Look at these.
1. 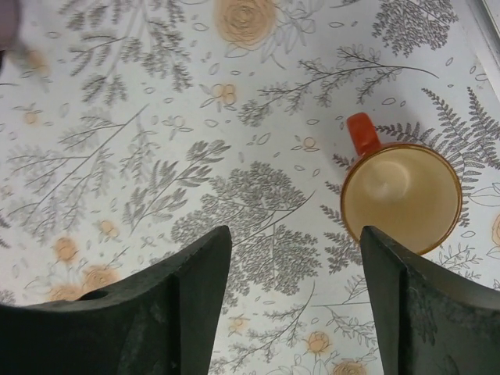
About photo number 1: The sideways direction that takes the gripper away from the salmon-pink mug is left.
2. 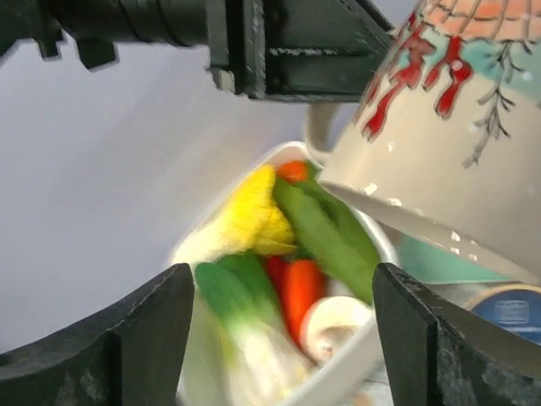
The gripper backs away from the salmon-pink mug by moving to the left.
